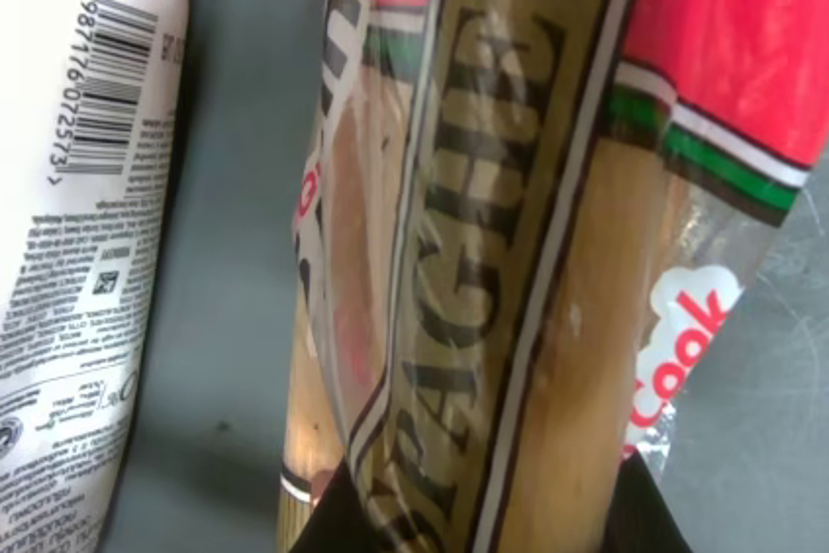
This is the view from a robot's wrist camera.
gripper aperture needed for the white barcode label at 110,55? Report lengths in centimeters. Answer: 1.1 centimeters
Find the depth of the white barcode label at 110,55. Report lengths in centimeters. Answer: 9.5 centimeters
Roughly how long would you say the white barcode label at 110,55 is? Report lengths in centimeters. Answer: 2.6 centimeters
